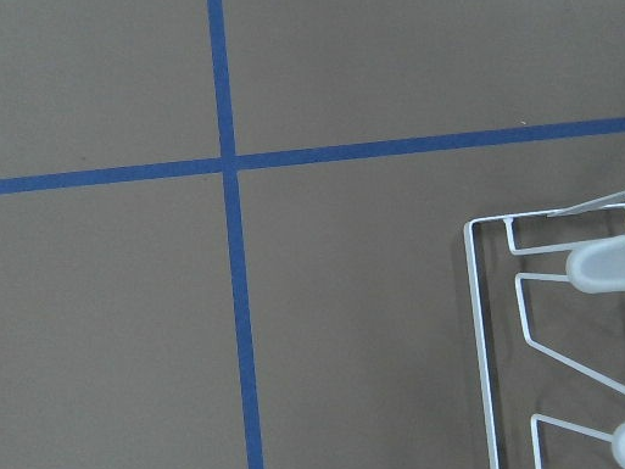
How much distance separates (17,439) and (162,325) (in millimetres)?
119

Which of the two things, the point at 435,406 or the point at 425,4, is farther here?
the point at 425,4

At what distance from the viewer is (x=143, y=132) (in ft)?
1.247

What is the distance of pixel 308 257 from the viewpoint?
1.220 ft

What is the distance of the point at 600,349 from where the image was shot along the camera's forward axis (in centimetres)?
36.4

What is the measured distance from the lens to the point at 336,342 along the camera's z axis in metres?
0.367

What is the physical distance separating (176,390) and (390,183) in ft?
0.640

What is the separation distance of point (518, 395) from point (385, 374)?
0.086 meters

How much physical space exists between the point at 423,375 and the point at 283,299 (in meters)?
0.103

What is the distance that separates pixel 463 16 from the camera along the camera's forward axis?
385mm

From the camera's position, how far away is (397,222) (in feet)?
1.225

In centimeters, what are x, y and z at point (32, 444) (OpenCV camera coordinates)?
(-18.2, 13.6, 36.3)

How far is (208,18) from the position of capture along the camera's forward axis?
387 mm

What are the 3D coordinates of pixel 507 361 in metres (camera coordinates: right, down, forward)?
(0.126, 0.082, 0.364)

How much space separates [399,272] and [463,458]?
0.411 ft

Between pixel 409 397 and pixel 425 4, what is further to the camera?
pixel 425 4

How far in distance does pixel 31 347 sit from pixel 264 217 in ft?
0.577

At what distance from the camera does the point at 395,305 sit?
1.209 feet

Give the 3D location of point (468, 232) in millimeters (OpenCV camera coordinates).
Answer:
(100, -2, 364)

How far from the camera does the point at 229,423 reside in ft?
1.191
